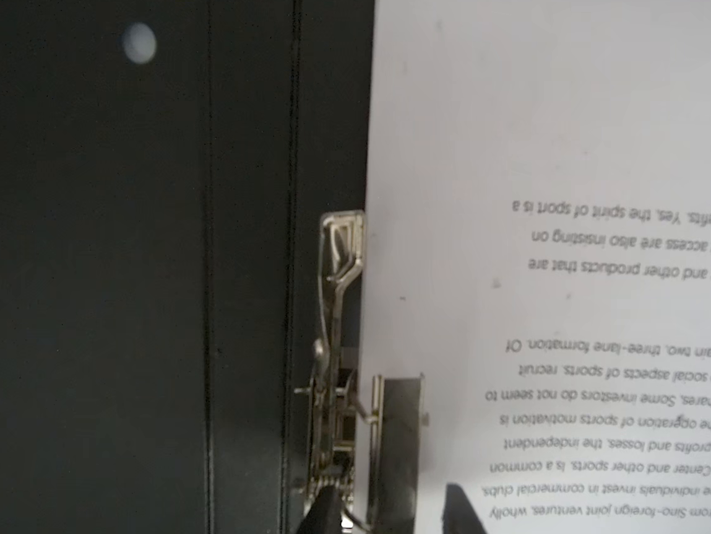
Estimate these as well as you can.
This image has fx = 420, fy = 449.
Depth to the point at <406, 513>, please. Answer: I'd estimate 9.1 centimetres.
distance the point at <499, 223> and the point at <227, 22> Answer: 7.4 centimetres or so.
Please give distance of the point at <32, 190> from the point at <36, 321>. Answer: Roughly 2.9 centimetres.
